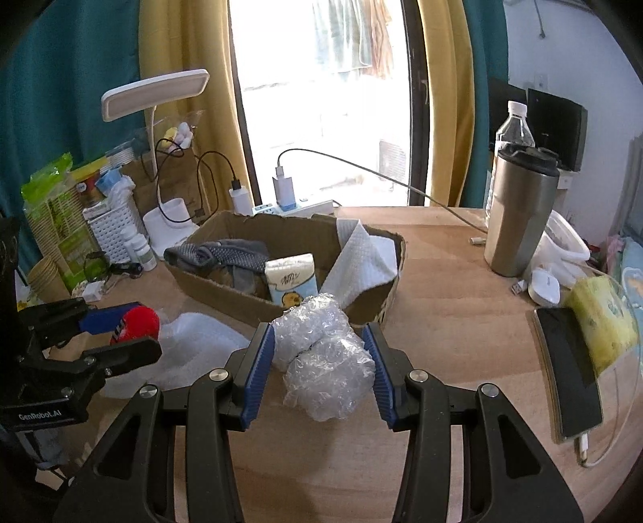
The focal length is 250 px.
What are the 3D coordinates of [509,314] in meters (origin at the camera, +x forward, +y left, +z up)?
(0.220, -0.223, -0.060)

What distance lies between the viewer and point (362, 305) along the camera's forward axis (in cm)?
25.6

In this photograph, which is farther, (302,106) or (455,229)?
(302,106)

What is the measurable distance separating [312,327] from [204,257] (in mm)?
189

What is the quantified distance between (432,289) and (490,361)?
0.11 metres

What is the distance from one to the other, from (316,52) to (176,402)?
187.3 cm

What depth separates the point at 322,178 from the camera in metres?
2.21

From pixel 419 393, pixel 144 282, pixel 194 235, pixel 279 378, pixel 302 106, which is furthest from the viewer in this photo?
pixel 302 106

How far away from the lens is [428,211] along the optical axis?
42.6 centimetres

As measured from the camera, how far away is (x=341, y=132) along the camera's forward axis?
1.72m

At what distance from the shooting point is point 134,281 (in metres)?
0.35

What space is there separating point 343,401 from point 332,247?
21.8 centimetres

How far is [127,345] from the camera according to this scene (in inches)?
4.16

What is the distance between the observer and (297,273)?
0.23m

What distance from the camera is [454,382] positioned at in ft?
0.59

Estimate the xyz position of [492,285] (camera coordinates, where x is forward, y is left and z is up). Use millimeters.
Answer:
(259, -225, -29)

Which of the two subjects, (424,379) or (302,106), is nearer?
(424,379)

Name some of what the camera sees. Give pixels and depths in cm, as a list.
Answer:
- cardboard box (225, 300): 23.8 cm
- tumbler (519, 217): 21.4 cm
- worktop (442, 306): 25.1 cm
